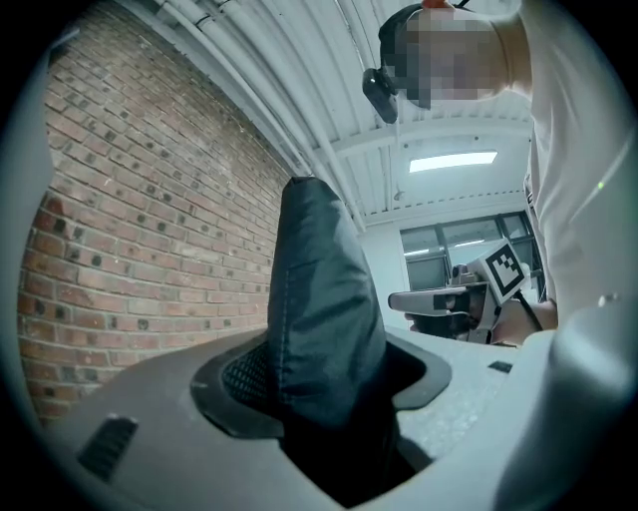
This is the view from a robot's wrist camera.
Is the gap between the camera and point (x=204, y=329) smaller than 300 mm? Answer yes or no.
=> no
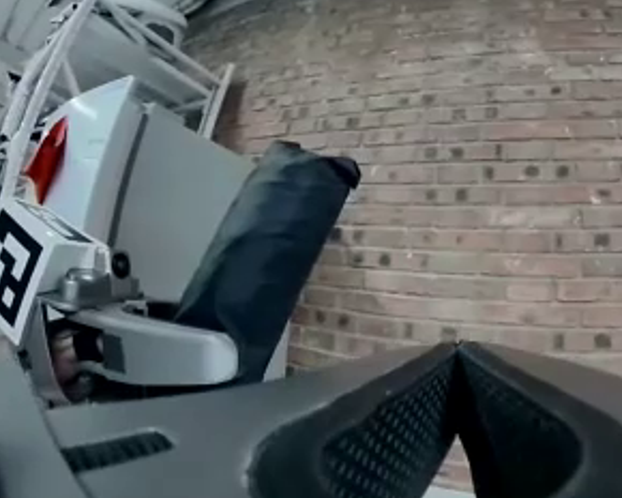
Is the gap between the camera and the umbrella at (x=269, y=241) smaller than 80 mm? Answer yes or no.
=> no
